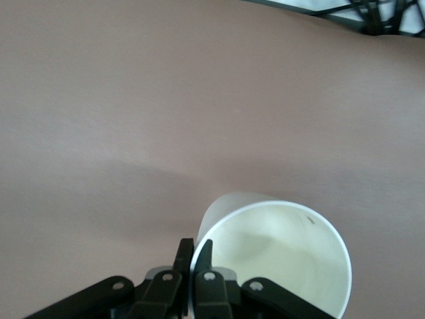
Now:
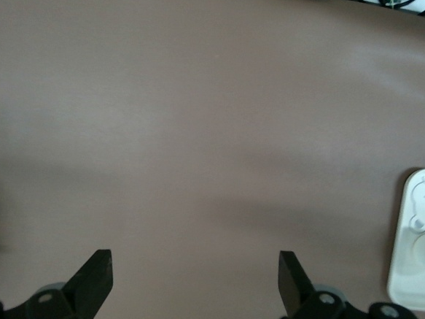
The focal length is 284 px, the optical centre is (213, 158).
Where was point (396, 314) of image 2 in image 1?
on the gripper
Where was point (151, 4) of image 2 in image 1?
[146, 38]
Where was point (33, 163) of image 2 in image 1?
out of view
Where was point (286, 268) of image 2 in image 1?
on the gripper
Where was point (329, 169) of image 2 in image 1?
[398, 275]
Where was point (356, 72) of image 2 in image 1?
out of view
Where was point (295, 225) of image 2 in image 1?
out of view
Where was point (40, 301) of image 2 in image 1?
on the gripper
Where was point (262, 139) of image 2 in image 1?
hidden
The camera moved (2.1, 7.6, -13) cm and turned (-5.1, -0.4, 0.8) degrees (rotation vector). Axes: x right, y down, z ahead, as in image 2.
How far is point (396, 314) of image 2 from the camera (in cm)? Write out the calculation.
In image 1: it moves with the camera, so can't triangulate
Depth ≈ 9.2 cm
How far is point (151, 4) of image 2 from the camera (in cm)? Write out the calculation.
In image 1: (146, 38)
Lens distortion: small
Without the rotation = (146, 38) rotated by (5.1, 0.4, -0.8) degrees = (143, 8)
Parallax in x = 143 - 151 = -8 px, too small to triangulate
Depth ≈ 40.6 cm
